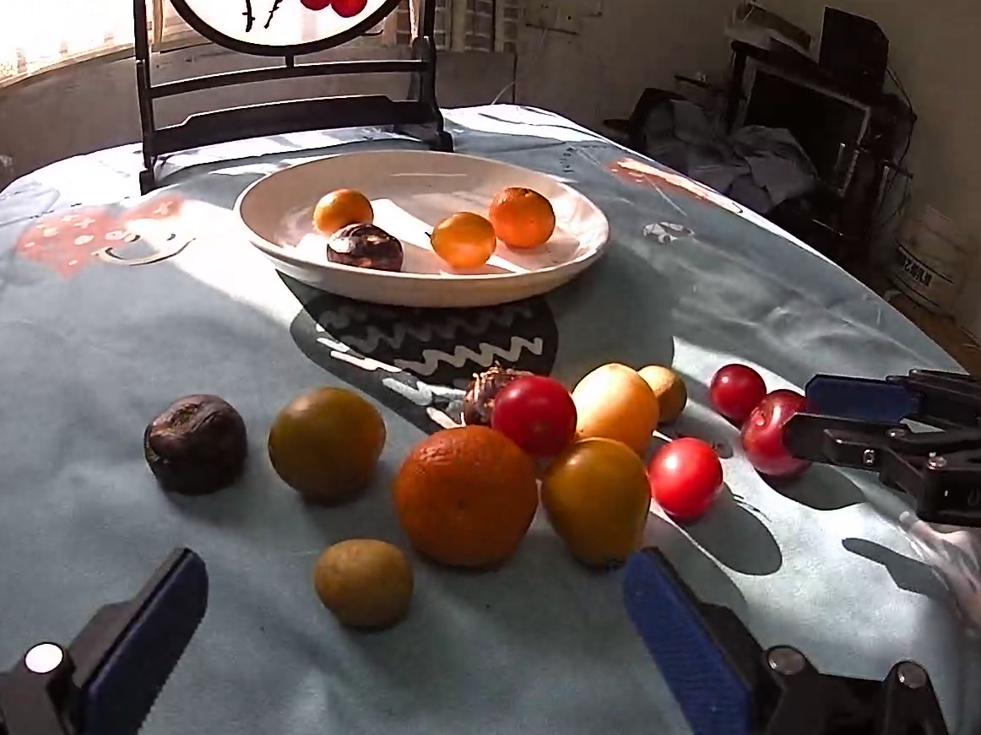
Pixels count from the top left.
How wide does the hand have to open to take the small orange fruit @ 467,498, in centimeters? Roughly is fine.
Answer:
About 4 centimeters.
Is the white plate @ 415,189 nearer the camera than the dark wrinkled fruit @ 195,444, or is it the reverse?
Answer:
the dark wrinkled fruit
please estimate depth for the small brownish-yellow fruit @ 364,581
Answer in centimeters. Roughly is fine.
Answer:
Its depth is about 14 centimeters.
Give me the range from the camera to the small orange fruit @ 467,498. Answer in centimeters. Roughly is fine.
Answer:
Roughly 15 centimeters from the viewpoint.
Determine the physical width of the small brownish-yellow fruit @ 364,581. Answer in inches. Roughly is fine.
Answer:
Around 1 inch, I'd say.
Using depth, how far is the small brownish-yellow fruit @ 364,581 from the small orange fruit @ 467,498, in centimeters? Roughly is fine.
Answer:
Best guess: 4 centimeters.
